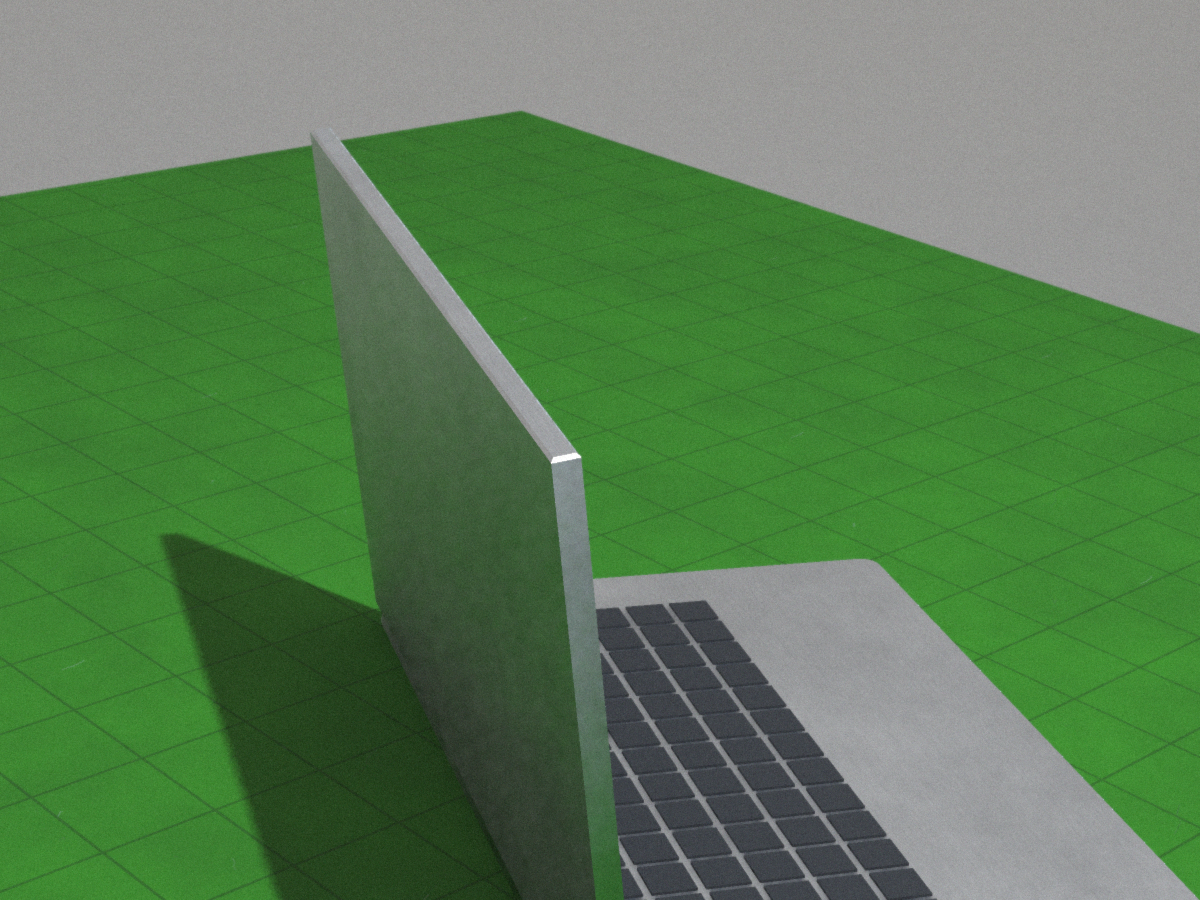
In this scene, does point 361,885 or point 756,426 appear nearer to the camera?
point 361,885

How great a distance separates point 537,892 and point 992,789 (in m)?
0.195

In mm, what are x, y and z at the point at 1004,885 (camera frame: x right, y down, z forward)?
(136, 146, 795)

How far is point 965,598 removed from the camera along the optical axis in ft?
3.383

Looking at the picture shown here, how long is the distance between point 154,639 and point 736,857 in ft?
0.903

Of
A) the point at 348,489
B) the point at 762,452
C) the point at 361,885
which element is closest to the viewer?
the point at 361,885

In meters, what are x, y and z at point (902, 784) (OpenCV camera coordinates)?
(0.109, 0.121, 0.853)

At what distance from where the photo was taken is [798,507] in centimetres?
111.3

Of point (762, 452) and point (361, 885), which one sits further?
point (762, 452)

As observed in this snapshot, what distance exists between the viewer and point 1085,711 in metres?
0.940

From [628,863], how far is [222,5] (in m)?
4.478

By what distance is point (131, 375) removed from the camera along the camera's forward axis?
1218 millimetres

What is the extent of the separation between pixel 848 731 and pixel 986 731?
0.175 ft

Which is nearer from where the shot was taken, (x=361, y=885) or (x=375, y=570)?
(x=361, y=885)

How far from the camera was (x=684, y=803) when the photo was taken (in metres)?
0.829

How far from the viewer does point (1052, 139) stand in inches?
174.18

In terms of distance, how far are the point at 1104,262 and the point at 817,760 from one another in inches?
116.57

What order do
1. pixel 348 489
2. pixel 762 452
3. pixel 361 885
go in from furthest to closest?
pixel 762 452
pixel 348 489
pixel 361 885

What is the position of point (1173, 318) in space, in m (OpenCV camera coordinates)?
(0.840, -0.193, 3.468)

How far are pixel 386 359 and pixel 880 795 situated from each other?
0.234 meters

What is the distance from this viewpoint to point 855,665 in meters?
0.938

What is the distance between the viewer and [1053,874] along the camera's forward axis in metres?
0.803

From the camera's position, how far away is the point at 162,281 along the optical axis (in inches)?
53.57
